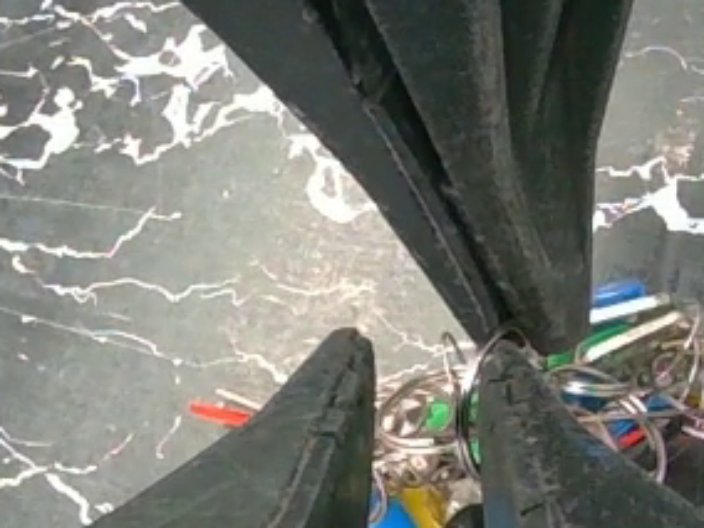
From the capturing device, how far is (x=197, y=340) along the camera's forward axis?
0.326 m

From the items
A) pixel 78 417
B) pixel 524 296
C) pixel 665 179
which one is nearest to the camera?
pixel 524 296

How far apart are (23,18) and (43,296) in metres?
0.111

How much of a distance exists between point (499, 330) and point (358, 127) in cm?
3.9

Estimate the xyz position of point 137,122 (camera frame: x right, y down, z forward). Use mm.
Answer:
(-70, -47, 361)

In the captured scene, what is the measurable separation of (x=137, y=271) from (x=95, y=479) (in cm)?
6.4

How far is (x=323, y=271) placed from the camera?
317mm

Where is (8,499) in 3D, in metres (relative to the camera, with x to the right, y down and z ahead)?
(-0.102, 0.070, 0.333)

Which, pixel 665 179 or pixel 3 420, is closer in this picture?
pixel 665 179

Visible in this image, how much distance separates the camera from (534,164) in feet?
0.441

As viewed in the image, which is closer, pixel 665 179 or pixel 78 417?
pixel 665 179

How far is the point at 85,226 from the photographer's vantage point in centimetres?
35.5

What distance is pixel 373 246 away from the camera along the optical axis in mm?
313

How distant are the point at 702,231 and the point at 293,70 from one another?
0.618 ft

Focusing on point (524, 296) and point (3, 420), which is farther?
point (3, 420)

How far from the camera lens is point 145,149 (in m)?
0.356

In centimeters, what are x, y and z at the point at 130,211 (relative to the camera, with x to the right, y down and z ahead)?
(-7.0, -1.7, 35.0)

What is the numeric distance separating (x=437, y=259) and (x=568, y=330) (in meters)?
0.023

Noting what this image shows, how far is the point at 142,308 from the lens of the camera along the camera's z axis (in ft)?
1.104

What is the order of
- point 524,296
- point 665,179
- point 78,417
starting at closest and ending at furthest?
point 524,296 < point 665,179 < point 78,417

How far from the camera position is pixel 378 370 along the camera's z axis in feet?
0.985

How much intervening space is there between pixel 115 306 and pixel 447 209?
0.227 m

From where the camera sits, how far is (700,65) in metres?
0.293
